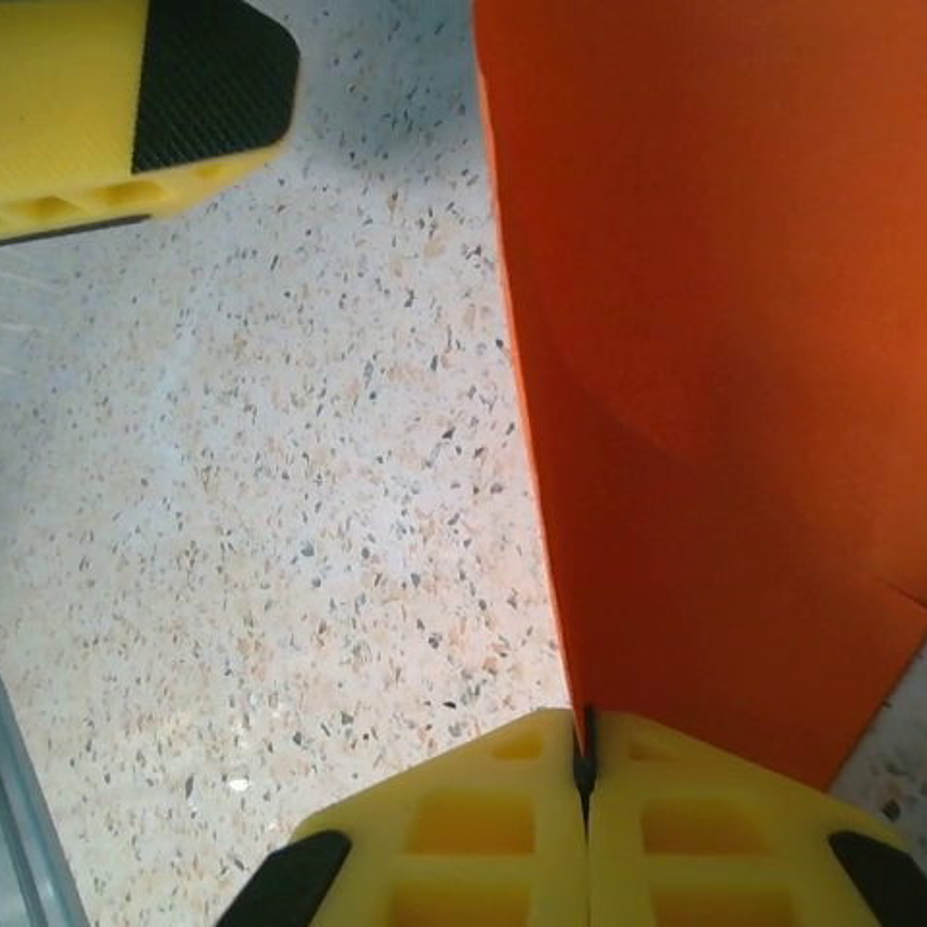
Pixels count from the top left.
Up/down to aim the gripper at the orange paper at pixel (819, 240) (camera frame): up
the orange paper along-axis distance ahead of gripper (centimeters): 3.3
lateral correction for the orange paper (centimeters; positive means right): 3.0
